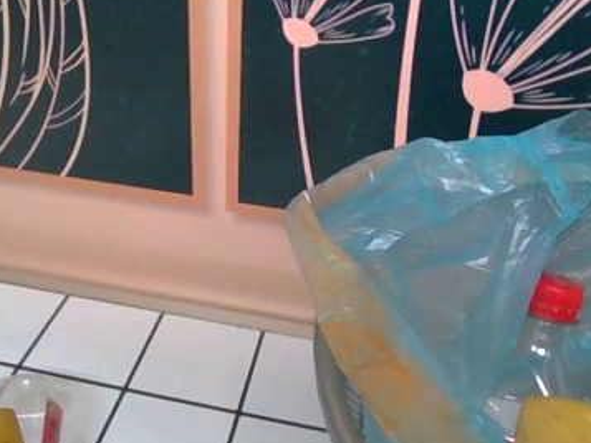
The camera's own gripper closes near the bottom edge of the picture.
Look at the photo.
Prompt: How far forward until the jaws are level with the red cap at (558, 296) in inches?
Response: about 7.9 inches

Prompt: tcp to the red-capped bottle at (533, 372) along the approach axis, how far
Measure in inches.
Response: about 7.8 inches

Prompt: What's the sideways correction so the jaws line up with the red-capped bottle at (533, 372) in inches?
Response: right: 5.8 inches

